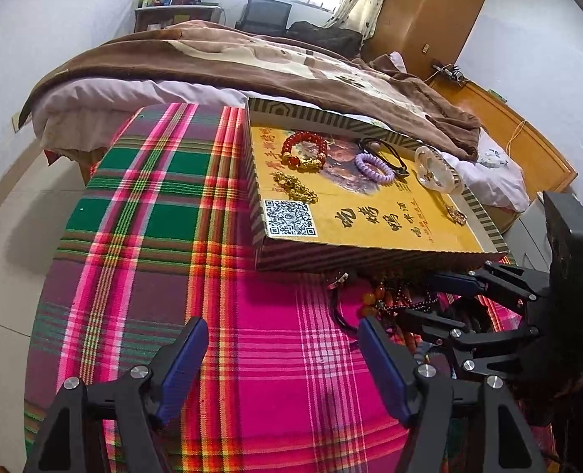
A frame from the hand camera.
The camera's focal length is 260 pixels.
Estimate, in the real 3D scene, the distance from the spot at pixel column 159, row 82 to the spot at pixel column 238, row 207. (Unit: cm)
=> 45.0 centimeters
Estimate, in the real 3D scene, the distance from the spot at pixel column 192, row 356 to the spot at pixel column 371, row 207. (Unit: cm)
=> 21.5 centimeters
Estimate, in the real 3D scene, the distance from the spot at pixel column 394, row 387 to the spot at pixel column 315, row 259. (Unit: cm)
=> 10.4 centimeters
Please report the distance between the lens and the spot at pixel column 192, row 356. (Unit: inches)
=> 3.5 inches
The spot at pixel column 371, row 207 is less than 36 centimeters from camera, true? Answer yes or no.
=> Yes
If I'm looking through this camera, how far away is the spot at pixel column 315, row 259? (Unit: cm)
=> 16.4 centimeters
